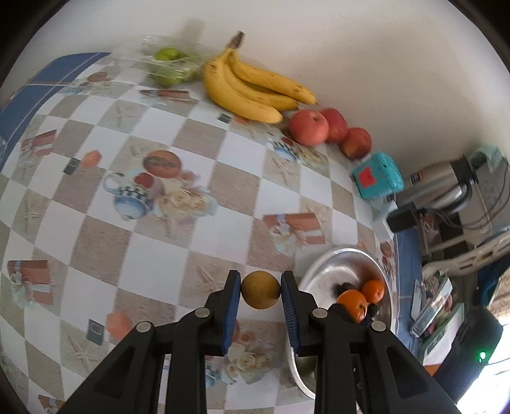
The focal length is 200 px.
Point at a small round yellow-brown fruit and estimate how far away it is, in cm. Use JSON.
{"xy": [259, 286], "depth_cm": 11.5}
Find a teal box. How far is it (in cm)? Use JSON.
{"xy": [378, 177], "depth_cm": 32.5}
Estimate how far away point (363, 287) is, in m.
0.279
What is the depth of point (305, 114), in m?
0.298
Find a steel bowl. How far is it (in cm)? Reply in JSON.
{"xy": [346, 263], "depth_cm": 27.7}
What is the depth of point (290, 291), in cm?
9.6
